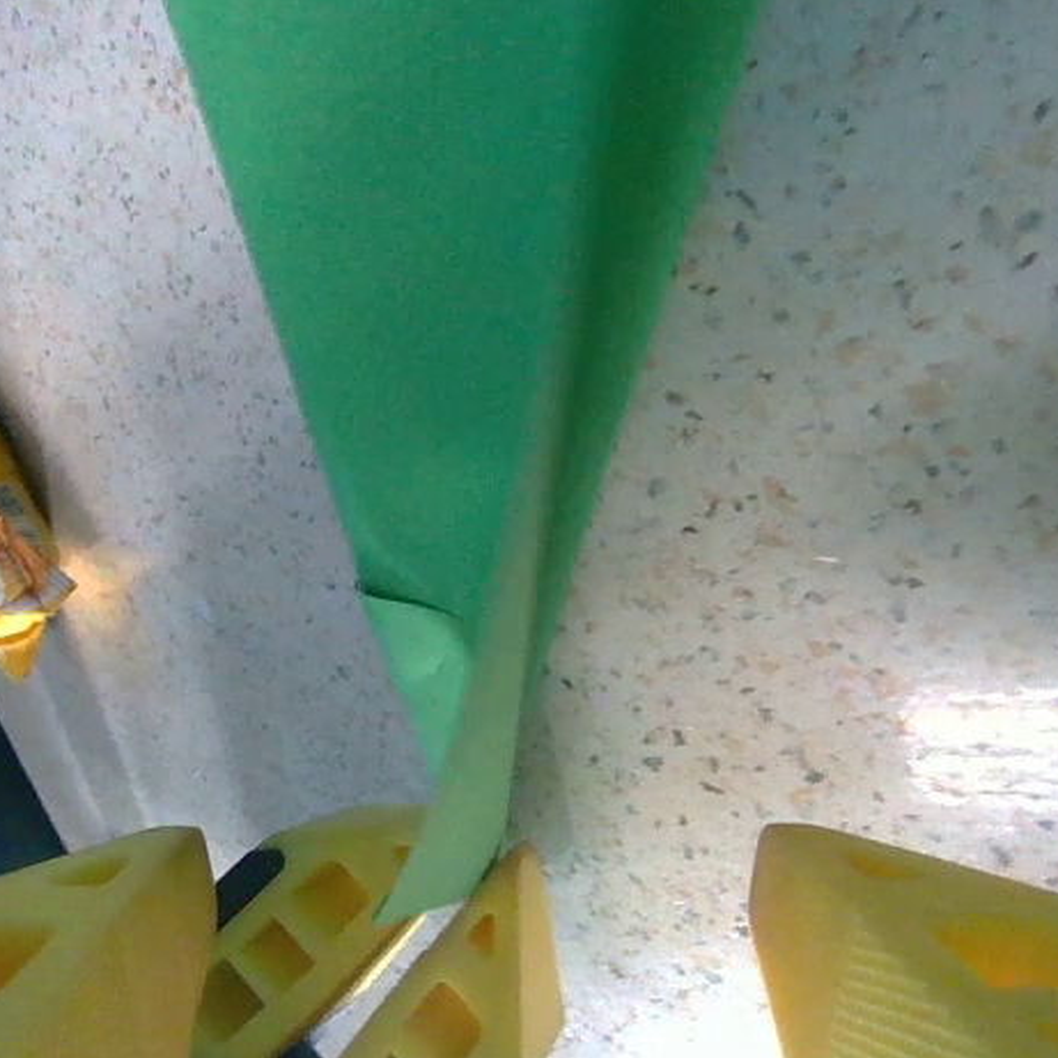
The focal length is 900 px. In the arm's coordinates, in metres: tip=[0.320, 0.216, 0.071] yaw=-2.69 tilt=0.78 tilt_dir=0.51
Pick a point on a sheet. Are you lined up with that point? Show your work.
Sheet: at (441, 276)
Spot straight below the gripper: (776, 626)
Error right in the picture ≈ -0.061 m
Error up in the picture ≈ 0.042 m
Picture right, in the arm's axes = (cos(yaw), sin(yaw)) = (cos(-2.69), sin(-2.69)) = (-0.900, -0.436)
Picture up, in the arm's axes = (-sin(yaw), cos(yaw)) = (0.436, -0.900)
Move = error right × picture right + error up × picture up = -0.061 × (-0.900, -0.436) + 0.042 × (0.436, -0.900) = (0.073, -0.011) m
Target = tip + move = (0.320, 0.216) + (0.073, -0.011) = (0.393, 0.205) m
Length of the move = √(0.073² + (-0.011)²) = 0.074 m
Lined up (within 0.02 m)? 0.074 ≥ 0.02, so no
